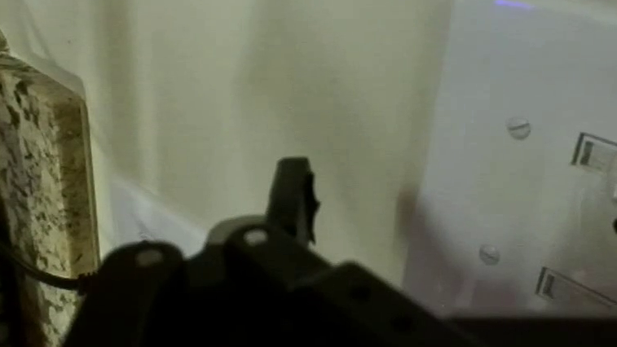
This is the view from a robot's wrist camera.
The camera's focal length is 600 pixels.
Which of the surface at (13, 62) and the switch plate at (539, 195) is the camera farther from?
The surface at (13, 62).
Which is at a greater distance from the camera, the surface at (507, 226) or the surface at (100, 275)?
The surface at (507, 226).
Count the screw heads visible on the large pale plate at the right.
Two screw heads.
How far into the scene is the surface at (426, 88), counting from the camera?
19.7 cm.
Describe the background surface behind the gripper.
A pale, cream-coloured wall.
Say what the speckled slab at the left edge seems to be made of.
It seems to be made of granite or a similar speckled stone.
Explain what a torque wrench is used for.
It is used to tighten a bolt or nut to a specific torque.
